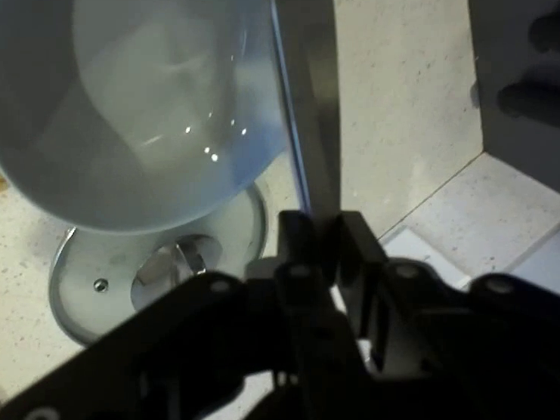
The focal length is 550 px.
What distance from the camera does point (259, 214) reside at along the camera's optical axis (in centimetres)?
43.8

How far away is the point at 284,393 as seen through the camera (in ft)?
0.307

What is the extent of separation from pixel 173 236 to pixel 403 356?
29.4 cm

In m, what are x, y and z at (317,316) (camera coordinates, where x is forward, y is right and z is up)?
(0.104, 0.007, -0.020)

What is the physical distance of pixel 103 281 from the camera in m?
0.381

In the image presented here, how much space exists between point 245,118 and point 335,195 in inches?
7.58

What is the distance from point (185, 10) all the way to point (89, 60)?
6.1 cm

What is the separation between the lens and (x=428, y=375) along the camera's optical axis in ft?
0.329

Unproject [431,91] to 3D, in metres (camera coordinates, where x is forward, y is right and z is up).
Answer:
(0.484, 0.127, 0.101)

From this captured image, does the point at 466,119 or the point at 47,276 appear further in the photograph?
the point at 466,119

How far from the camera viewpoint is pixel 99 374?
9.1 centimetres

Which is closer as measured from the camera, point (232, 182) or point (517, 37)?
point (232, 182)

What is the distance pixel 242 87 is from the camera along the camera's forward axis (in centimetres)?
34.1

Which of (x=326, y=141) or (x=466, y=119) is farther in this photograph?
(x=466, y=119)

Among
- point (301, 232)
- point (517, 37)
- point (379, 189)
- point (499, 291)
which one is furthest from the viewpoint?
point (379, 189)

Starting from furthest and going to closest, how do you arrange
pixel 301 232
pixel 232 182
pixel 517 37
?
pixel 517 37, pixel 232 182, pixel 301 232

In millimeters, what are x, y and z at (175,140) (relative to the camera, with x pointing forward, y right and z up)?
(342, -66, 43)

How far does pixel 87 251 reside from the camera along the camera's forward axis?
361mm

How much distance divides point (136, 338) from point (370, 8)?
13.62 inches

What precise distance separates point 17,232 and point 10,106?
0.338 ft

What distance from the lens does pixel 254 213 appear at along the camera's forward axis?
434mm

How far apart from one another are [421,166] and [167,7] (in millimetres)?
319

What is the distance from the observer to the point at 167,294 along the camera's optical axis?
115 millimetres
